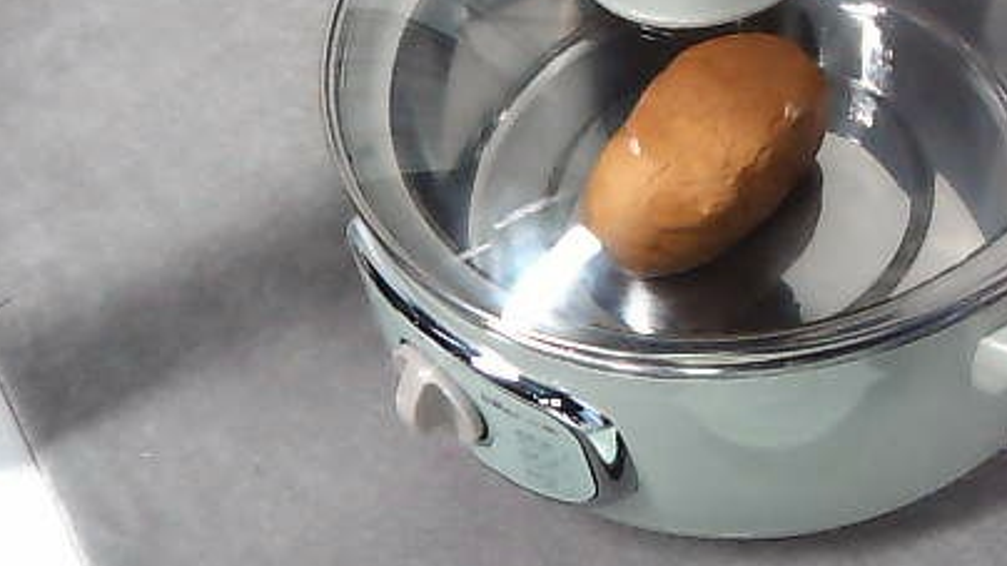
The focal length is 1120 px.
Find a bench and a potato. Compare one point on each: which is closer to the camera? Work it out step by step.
Bench: pixel (198, 255), depth ≈ 51.7 cm
Potato: pixel (706, 150), depth ≈ 35.2 cm
Compare the depths: 35.2 < 51.7
Closer: potato
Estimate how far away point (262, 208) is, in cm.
52.0
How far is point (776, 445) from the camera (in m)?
0.307
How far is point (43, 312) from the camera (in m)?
0.525
